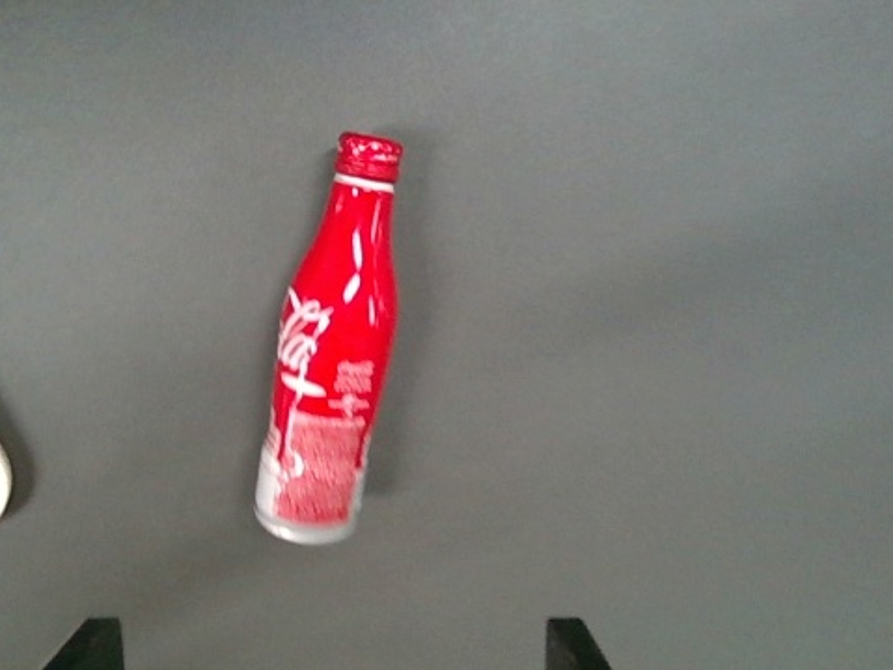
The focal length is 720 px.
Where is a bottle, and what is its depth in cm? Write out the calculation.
Location: (340, 301)
Edges: (306, 544), (365, 134)
Apparent size = √((365 − 306)² + (544 − 134)²) = 414 px
True size ≈ 18.6 cm
Distance = focal length × true size ÷ apparent size = 720 × 18.6 ÷ 414 = 32.3 cm
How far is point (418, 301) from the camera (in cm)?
35.4
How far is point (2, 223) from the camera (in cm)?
32.7
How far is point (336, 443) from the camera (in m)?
0.326
